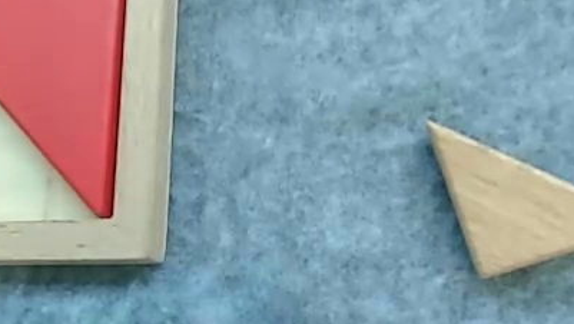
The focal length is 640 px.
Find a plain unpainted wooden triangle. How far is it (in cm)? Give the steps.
Position in the image: (527, 204)
Endpoints: (495, 275), (542, 171)
Size in pixels = √((542 - 495)² + (275 - 171)²) = 114 px
Real size ≈ 2.2 cm
Distance = focal length × real size / size in pixels = 640 × 2.2 / 114 = 12.4 cm
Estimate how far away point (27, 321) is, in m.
0.15
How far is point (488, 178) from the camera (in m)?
0.13
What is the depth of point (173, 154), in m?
0.15
